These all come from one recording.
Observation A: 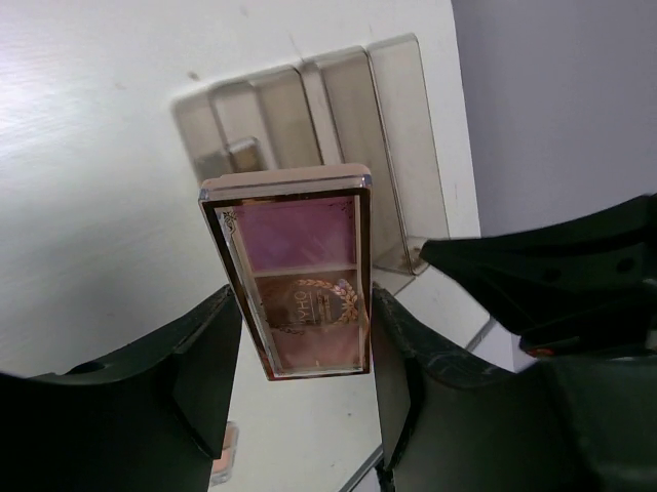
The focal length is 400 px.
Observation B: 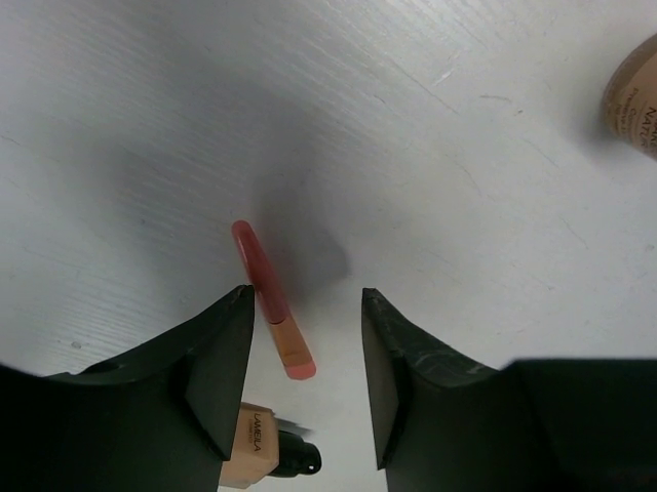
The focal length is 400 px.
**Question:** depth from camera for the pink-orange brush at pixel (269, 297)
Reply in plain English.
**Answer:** Looks like 6.5 inches.

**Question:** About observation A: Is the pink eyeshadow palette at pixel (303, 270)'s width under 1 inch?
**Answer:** no

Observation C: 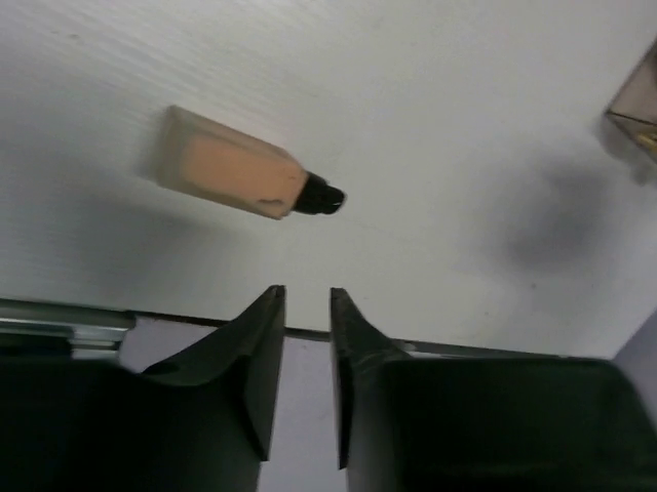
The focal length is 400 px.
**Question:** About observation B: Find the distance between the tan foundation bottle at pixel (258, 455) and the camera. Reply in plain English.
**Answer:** Around 8.0 inches.

